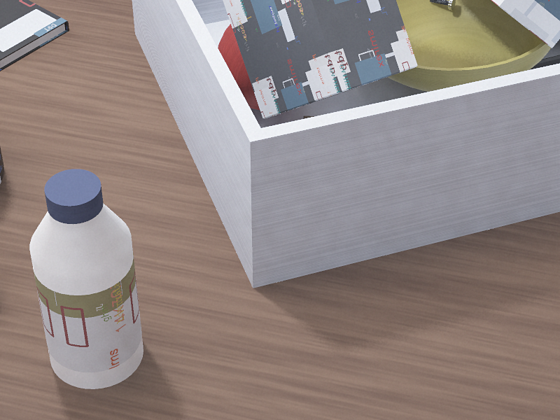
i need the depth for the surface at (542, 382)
74.7 centimetres or so.
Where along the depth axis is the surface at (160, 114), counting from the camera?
The depth is 93.6 centimetres.
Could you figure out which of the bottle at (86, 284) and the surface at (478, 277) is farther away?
The surface at (478, 277) is the more distant one.
